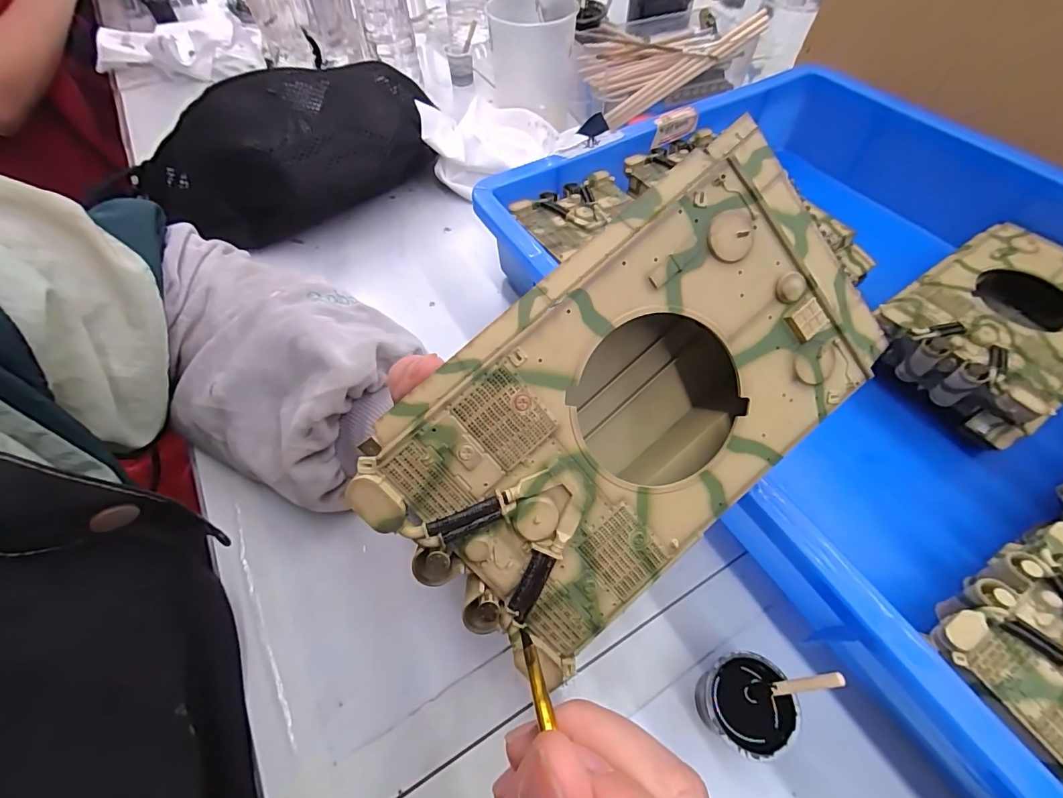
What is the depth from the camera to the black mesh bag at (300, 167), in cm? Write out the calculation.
Edge pixels: (156, 203), (415, 83)
Actual size across the line of sight ~ 24.2 cm
Size in pixels = sqrt((415 - 156)**2 + (203 - 83)**2) = 285 px
Focal length ~ 450 px
Distance from the camera = focal length * actual size / size in pixels = 450 * 24.2 / 285 = 38.2 cm
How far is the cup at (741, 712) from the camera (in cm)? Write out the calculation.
Edge pixels: (707, 670), (793, 737)
Actual size across the line of sight ~ 4.9 cm
Size in pixels = sqrt((793 - 707)**2 + (737 - 670)**2) = 109 px
Distance from the camera = focal length * actual size / size in pixels = 450 * 4.9 / 109 = 20.2 cm
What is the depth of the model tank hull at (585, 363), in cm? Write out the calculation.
Edge pixels: (415, 575), (800, 194)
Actual size across the line of sight ~ 18.9 cm
Size in pixels = sqrt((800 - 415)**2 + (575 - 194)**2) = 542 px
Distance from the camera = focal length * actual size / size in pixels = 450 * 18.9 / 542 = 15.7 cm
